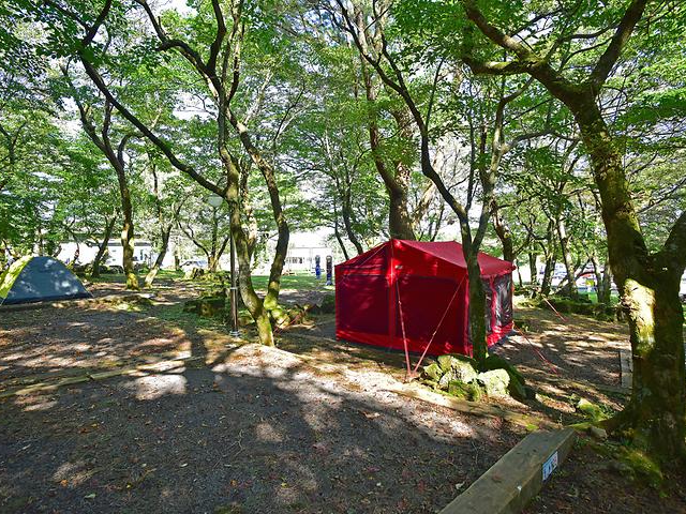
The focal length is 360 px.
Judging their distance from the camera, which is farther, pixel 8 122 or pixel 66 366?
pixel 8 122

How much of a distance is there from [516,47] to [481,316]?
3918mm

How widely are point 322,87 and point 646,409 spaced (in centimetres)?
1285

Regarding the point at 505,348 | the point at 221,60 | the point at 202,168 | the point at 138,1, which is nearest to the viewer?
the point at 138,1

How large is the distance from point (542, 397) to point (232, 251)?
6.27 metres

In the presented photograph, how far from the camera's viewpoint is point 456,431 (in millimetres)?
3849

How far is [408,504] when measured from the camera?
2.70 meters

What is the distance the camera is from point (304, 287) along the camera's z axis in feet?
73.3

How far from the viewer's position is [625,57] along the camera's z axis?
10.8 meters

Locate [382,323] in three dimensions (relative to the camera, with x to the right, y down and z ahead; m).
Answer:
(0.92, 1.57, 8.53)

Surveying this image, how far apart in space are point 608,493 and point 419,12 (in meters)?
6.40

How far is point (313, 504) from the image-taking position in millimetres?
2673

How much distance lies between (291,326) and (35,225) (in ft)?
38.1

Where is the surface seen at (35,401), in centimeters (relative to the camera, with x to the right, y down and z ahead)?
(-360, 169, 426)

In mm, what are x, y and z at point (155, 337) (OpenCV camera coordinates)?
(-3820, 1653, 7422)

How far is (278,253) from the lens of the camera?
1134 cm

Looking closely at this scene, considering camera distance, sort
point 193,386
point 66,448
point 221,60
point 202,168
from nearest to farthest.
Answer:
point 66,448 → point 193,386 → point 221,60 → point 202,168

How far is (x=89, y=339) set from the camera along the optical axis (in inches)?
285

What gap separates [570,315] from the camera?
13.6m

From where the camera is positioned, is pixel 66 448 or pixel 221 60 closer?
pixel 66 448

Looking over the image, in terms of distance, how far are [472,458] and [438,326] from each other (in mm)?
3903

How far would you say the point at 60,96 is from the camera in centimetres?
1151

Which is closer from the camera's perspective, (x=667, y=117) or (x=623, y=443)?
(x=623, y=443)
